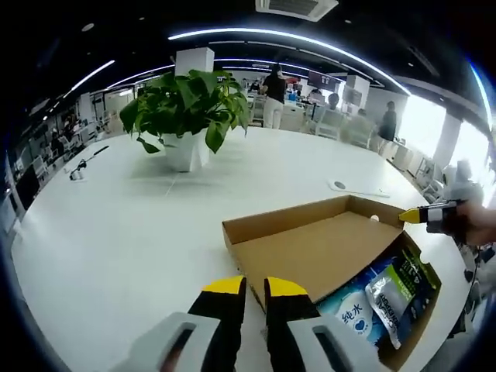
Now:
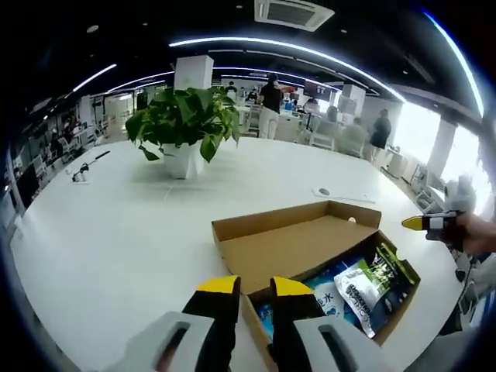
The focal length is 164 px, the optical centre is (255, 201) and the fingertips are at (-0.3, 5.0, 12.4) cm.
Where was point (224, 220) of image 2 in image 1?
[236, 220]
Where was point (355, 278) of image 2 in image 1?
[384, 286]
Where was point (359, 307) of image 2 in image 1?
[388, 317]
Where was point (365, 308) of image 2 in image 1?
[393, 319]
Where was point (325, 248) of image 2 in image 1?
[349, 250]
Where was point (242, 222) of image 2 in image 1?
[257, 222]
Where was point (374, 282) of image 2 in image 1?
[401, 289]
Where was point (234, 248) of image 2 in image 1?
[249, 251]
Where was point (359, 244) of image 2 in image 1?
[387, 248]
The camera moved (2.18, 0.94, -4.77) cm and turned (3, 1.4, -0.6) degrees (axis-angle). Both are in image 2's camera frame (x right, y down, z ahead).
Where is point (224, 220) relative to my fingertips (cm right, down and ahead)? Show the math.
In image 1: (236, 220)
Lens distortion: small
Without the rotation = (236, 220) rotated by (-3, -1.4, 0.6) degrees = (232, 229)
Disparity in y = 229 - 220 = 9 px, too small to triangulate
Estimated depth: about 29.5 cm
Right of the camera = (x - centre x) * depth / focal length = (224 - 255) * 29.5 / 164 = -5.6 cm
Down from the camera = (y - centre y) * depth / focal length = (220 - 201) * 29.5 / 164 = 3.4 cm
Offset = (right, down, depth) - fingertips = (-5.6, 3.4, 29.5) - (-0.3, 5.0, 12.4) = (-5.3, -1.6, 17.1) cm
Between the fingers? no
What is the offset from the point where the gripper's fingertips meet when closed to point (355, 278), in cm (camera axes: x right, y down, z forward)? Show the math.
In image 1: (384, 286)
Lens distortion: too large to triangulate
Estimated depth: about 19.7 cm
Right of the camera: about 15.4 cm
Down from the camera: about 11.9 cm
Offset = (right, down, depth) - fingertips = (15.4, 11.9, 19.7) - (-0.3, 5.0, 12.4) = (15.7, 6.9, 7.3) cm
Between the fingers? no
